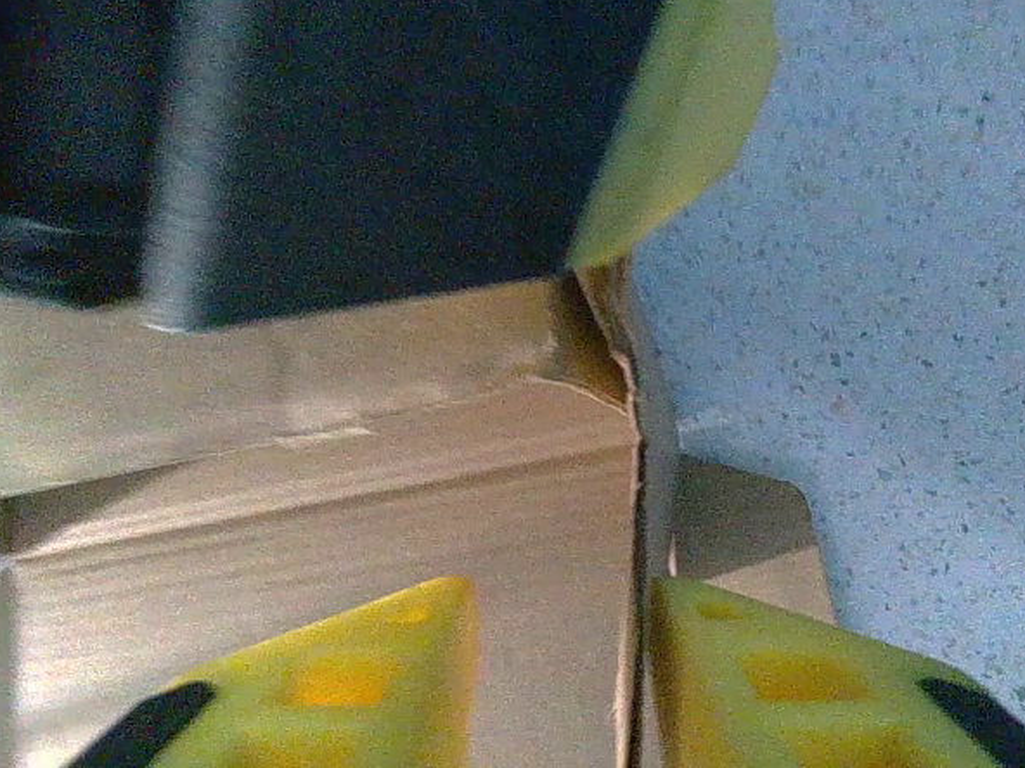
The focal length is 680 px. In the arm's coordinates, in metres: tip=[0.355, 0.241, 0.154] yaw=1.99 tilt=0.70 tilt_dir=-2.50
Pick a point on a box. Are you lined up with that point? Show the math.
Box: at (341, 492)
Going straight down, the gripper lands at: (638, 551)
Error right in the image ≈ -0.111 m
Error up in the image ≈ 0.021 m
Image right, in the arm's axes = (cos(yaw), sin(yaw)) = (cos(1.99), sin(1.99)) = (-0.407, 0.913)
Image up, in the arm's axes = (-sin(yaw), cos(yaw)) = (-0.913, -0.407)
Move = error right × image right + error up × image up = -0.111 × (-0.407, 0.913) + 0.021 × (-0.913, -0.407) = (0.026, -0.110) m
New position = tip + move = (0.355, 0.241) + (0.026, -0.110) = (0.381, 0.131) m
Length of the move = √(0.026² + (-0.110)²) = 0.113 m
Lined up (within 0.02 m)? 0.113 ≥ 0.02, so no
